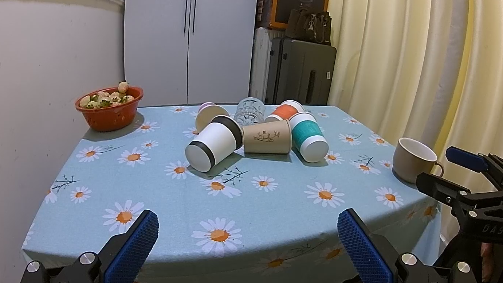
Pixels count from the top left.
With the camera unmoved, the horizontal direction the ceramic mug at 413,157 must move in to be centred is left.
To get the black-banded white paper cup at 219,139 to the position of the ceramic mug at 413,157, move it in camera terms 37.1 cm right, 3.2 cm down and 1.3 cm back.
